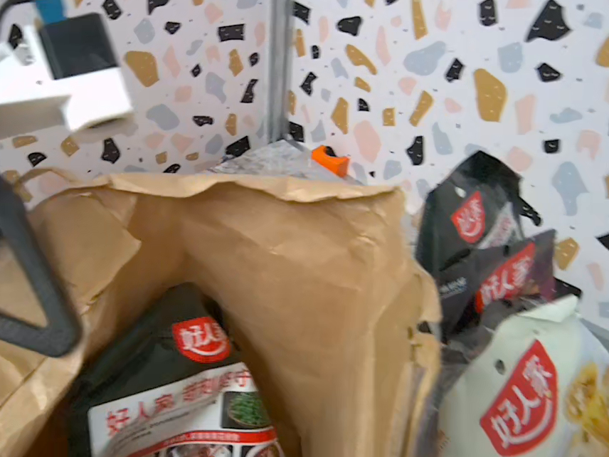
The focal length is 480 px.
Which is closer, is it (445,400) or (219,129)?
(445,400)

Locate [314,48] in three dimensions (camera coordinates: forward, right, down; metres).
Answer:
(0.817, 0.010, -0.269)

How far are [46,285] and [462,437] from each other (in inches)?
9.39

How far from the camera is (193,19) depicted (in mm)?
735

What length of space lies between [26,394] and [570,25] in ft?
1.93

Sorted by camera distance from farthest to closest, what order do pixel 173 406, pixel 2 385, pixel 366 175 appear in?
1. pixel 366 175
2. pixel 173 406
3. pixel 2 385

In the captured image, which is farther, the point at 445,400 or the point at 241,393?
the point at 445,400

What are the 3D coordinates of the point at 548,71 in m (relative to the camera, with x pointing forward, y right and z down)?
(0.575, 0.258, -0.154)

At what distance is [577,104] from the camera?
0.56 m

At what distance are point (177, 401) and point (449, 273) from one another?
0.20m

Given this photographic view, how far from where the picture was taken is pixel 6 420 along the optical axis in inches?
7.00

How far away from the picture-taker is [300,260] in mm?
254

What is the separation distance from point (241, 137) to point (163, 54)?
213 mm

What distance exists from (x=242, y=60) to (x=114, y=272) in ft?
2.18

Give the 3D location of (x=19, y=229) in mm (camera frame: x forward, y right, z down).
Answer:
(190, -122, 0)

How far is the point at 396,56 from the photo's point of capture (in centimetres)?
70.9

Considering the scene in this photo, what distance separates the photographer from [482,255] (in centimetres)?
34.8

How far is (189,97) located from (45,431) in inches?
25.35

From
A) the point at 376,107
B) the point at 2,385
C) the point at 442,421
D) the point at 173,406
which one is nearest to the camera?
the point at 2,385

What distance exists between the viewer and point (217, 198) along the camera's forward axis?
246mm

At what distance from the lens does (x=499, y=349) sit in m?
0.31

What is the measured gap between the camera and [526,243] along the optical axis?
1.265ft

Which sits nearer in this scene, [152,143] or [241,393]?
[241,393]
